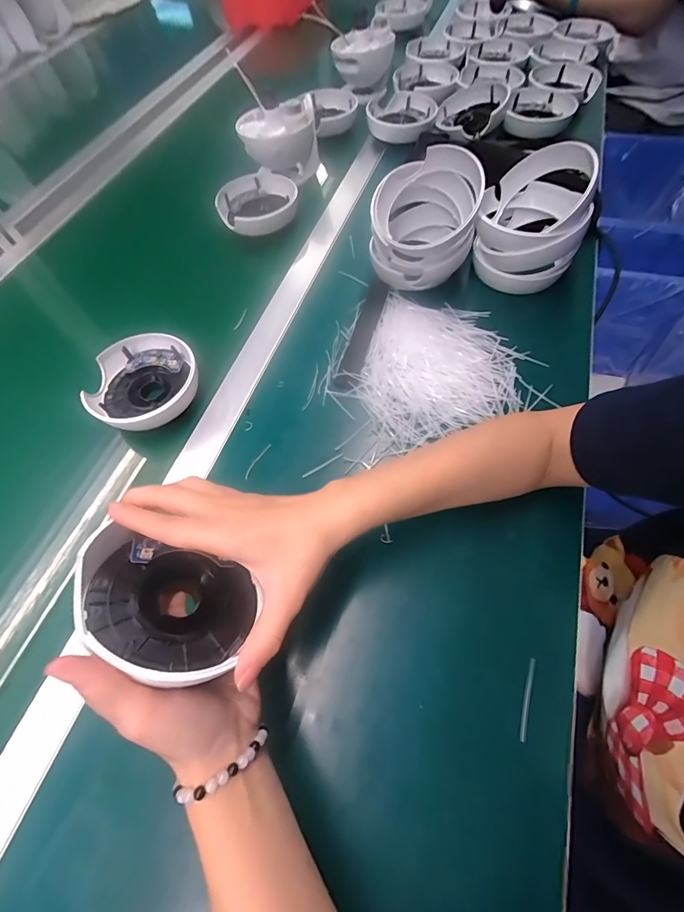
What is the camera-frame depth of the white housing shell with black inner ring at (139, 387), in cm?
41.9
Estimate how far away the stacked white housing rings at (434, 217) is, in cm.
45.3
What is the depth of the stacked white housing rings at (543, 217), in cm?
44.5
